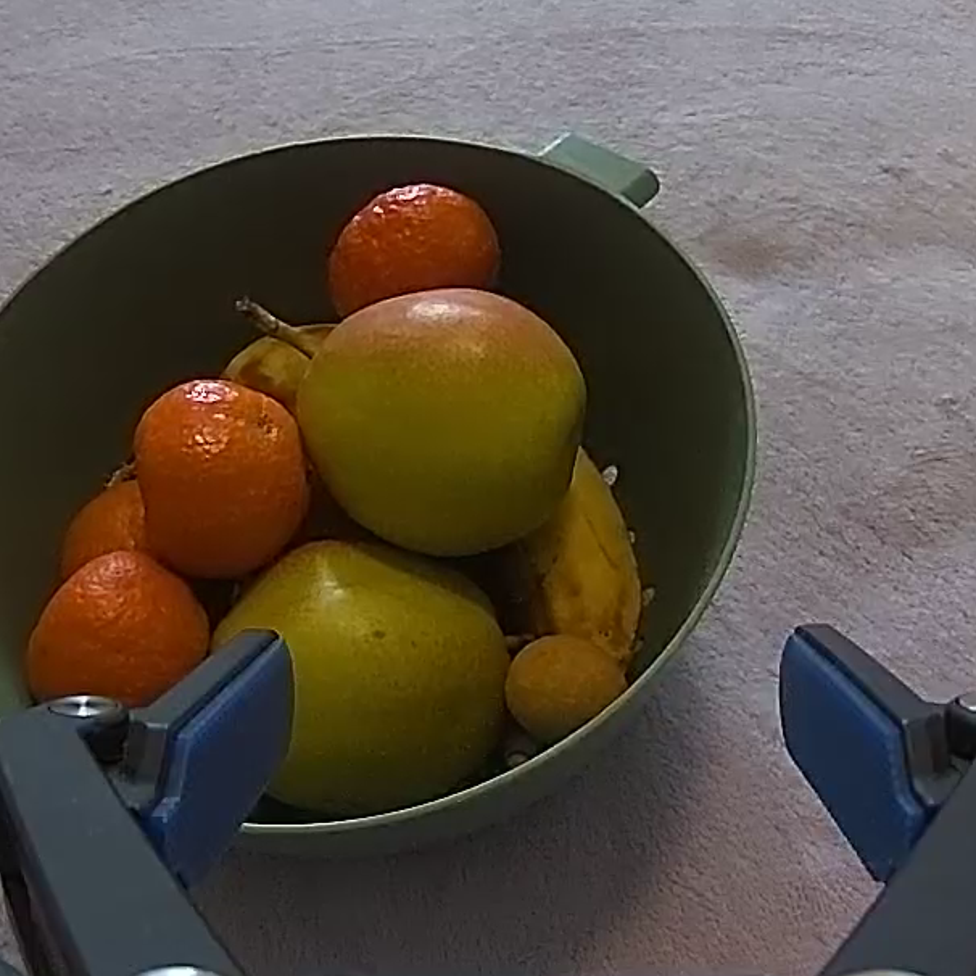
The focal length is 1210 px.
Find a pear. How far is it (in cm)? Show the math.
Position in the image: (443, 405)
Opposite edges: (315, 466), (582, 376)
Apparent size = √((582 - 315)² + (466 - 376)²) = 282 px
True size ≈ 6.4 cm
Depth = focal length × true size / apparent size = 1210 × 6.4 / 282 = 27.5 cm
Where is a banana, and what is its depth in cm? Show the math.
Position in the image: (577, 566)
Opposite edges: (519, 578), (634, 551)
Apparent size = √((634 - 519)² + (578 - 551)²) = 118 px
True size ≈ 2.9 cm
Depth = focal length × true size / apparent size = 1210 × 2.9 / 118 = 29.7 cm
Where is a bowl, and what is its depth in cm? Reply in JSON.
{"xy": [121, 318], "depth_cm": 31.8}
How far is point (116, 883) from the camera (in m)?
0.073
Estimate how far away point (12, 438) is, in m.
0.289
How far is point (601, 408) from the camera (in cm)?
33.2
